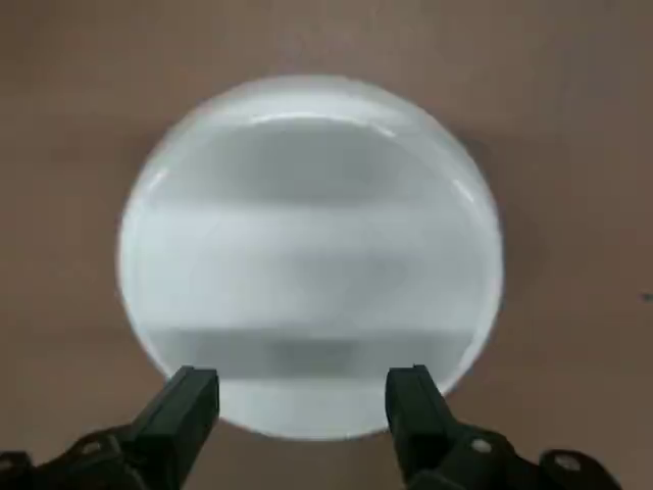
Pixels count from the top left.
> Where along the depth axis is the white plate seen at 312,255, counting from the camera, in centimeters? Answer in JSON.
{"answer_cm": 16.4}
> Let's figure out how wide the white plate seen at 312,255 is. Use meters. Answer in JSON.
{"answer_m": 0.164}
